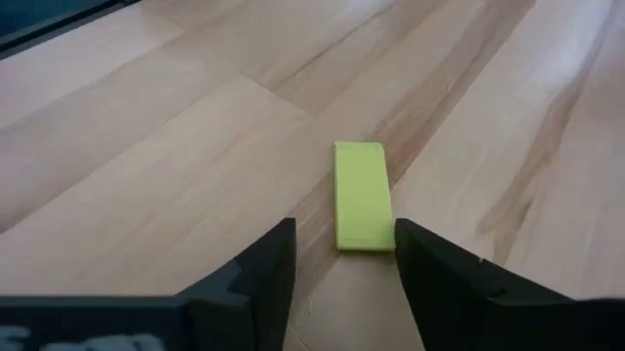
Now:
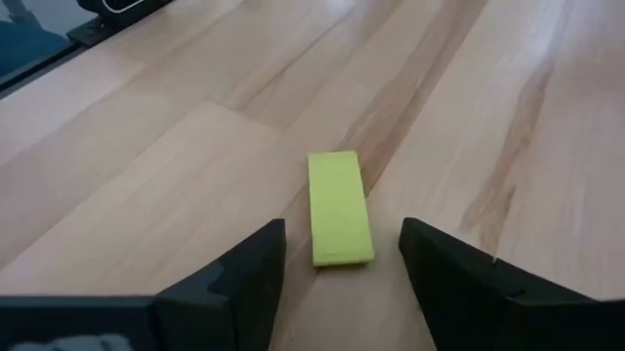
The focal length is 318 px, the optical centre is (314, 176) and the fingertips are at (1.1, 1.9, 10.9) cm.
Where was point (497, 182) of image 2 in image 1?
[515, 194]
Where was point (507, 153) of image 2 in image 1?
[527, 167]
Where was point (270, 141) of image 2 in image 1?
[301, 125]
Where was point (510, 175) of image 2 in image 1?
[528, 189]
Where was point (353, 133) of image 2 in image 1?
[382, 126]
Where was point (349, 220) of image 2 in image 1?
[372, 209]
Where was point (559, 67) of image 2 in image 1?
[587, 89]
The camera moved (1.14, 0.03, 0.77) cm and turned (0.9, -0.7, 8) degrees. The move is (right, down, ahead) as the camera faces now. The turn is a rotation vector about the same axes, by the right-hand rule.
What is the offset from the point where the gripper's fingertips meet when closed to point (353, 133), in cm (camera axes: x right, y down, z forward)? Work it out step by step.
Same point in image 1: (382, 126)
Lens distortion: small
Corrected for the turn = (382, 126) rotated by (-0.9, 0.7, -8) degrees = (379, 122)
Parallax in x = 379 - 353 = 26 px
Pixels from centre = 379 - 314 = 65 px
Depth = (focal length * move right - pixels from centre * move ahead) / parallax = (318 * 1.14 - 65 * 0.77) / 26 = (362.52 - 50.05) / 26 = 312.47 / 26 = 12.0 cm
Right of the camera = (x - centre x) * depth / focal length = (353 - 314) * 12.0 / 318 = 1.5 cm
Down from the camera = (y - centre y) * depth / focal length = (133 - 176) * 12.0 / 318 = -1.6 cm
Offset = (right, down, depth) - fingertips = (1.5, -1.6, 12.0) - (1.1, 1.9, 10.9) = (0.4, -3.5, 1.1) cm
If I closed now, would that point be between the fingertips? no
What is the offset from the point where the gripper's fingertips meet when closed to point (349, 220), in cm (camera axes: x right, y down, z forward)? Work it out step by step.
Same point in image 1: (372, 209)
Lens distortion: small
Corrected for the turn = (372, 209) rotated by (-0.9, 0.7, -8) degrees = (381, 205)
Parallax in x = 381 - 349 = 32 px
Pixels from centre = 381 - 314 = 67 px
Depth = (focal length * move right - pixels from centre * move ahead) / parallax = (318 * 1.14 - 67 * 0.77) / 32 = (362.52 - 51.59) / 32 = 310.93 / 32 = 9.7 cm
Right of the camera = (x - centre x) * depth / focal length = (349 - 314) * 9.7 / 318 = 1.1 cm
Down from the camera = (y - centre y) * depth / focal length = (220 - 176) * 9.7 / 318 = 1.3 cm
Offset = (right, down, depth) - fingertips = (1.1, 1.3, 9.7) - (1.1, 1.9, 10.9) = (0.0, -0.6, -1.2) cm
If I closed now, would that point be between the fingertips? yes
